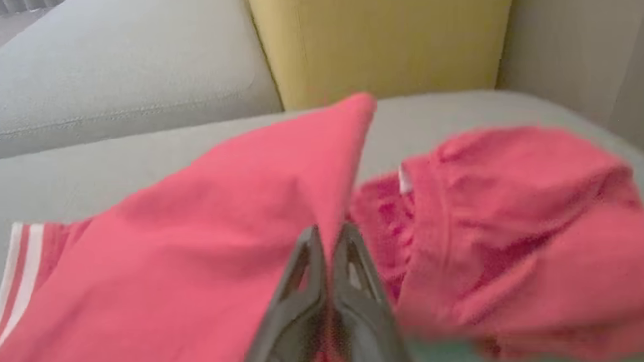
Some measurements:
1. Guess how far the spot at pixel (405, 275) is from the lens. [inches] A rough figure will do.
8 in
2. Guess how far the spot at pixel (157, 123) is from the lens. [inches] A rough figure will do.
23 in
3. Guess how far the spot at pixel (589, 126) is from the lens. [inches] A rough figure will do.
16 in
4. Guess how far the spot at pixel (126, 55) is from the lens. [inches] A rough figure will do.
26 in
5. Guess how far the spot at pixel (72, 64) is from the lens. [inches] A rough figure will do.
26 in
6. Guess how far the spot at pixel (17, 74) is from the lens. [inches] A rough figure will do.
25 in
